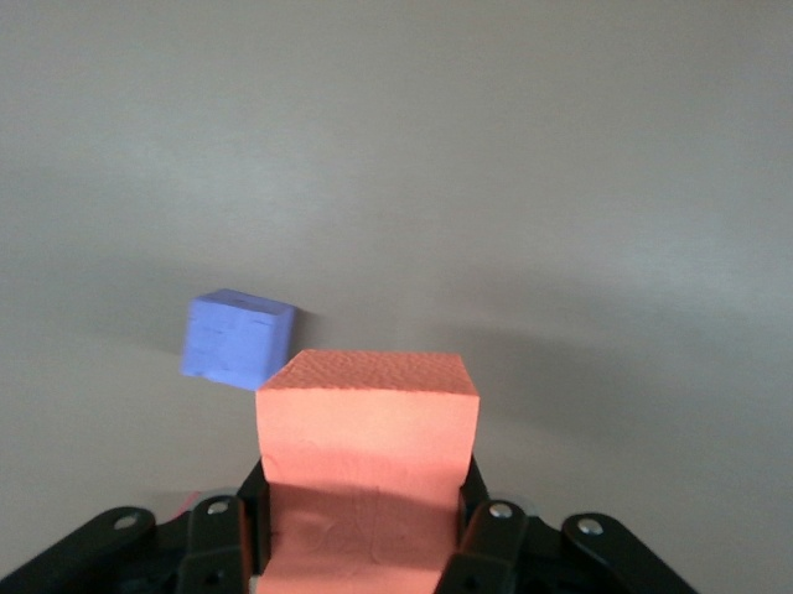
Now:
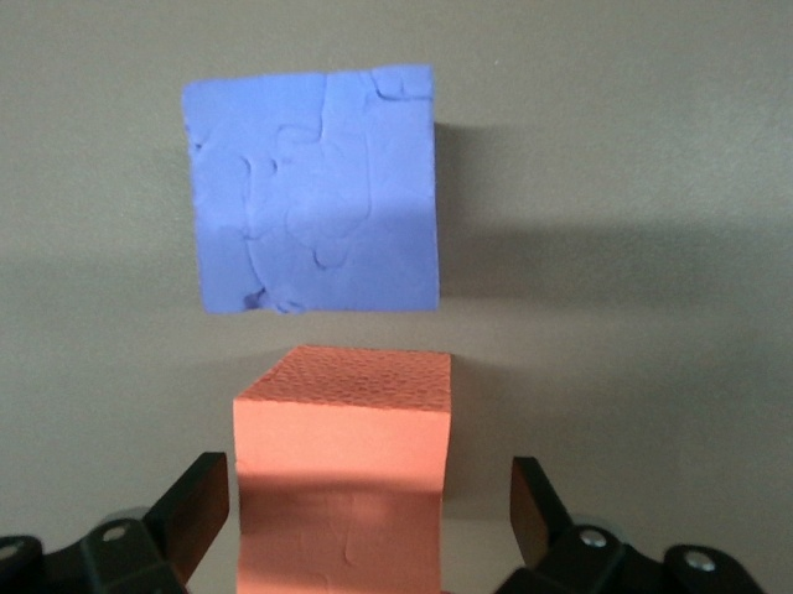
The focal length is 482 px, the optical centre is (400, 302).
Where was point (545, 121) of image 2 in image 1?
[337, 316]
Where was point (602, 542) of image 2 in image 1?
on the gripper
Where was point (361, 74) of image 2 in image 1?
[249, 311]
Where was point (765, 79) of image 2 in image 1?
[423, 324]
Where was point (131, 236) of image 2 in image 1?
[151, 315]
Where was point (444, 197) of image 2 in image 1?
[290, 335]
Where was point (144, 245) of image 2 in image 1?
[155, 320]
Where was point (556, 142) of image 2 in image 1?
[340, 326]
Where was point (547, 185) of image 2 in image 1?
[333, 341]
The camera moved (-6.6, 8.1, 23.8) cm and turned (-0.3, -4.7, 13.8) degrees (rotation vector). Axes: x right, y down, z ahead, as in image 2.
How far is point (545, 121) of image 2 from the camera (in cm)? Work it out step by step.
Match in image 1: (337, 316)
Lens distortion: small
Corrected for the turn = (337, 316) rotated by (0.3, 4.7, -13.8) degrees = (381, 323)
Parallax in y = 323 - 121 = 202 px
Pixels from centre = 323 - 302 = 21 px
Depth = (focal length · move down - pixels from centre · move ahead) / parallax = (482 · 8.1 - 21 · 23.8) / 202 = (3904.2 - 499.8) / 202 = 3404.4 / 202 = 16.9 cm
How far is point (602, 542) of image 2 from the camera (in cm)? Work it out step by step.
Match in image 1: it moves with the camera, so can't triangulate
Depth by eye ≈ 10.2 cm
